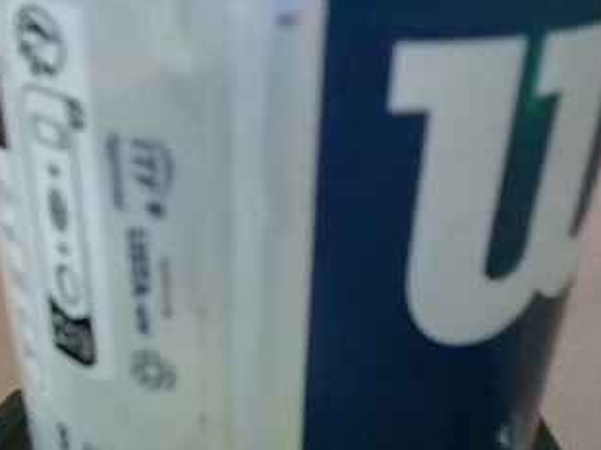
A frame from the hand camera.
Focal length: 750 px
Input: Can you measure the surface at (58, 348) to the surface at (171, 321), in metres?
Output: Approximately 0.017 m.
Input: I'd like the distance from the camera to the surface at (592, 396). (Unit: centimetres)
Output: Approximately 26.2 cm.
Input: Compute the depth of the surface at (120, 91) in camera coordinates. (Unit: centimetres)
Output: Approximately 6.9 cm.
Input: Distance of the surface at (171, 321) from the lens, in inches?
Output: Approximately 3.2 in.
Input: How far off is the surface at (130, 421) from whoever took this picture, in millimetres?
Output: Approximately 89 mm.
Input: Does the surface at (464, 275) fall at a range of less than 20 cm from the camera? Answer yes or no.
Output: Yes.
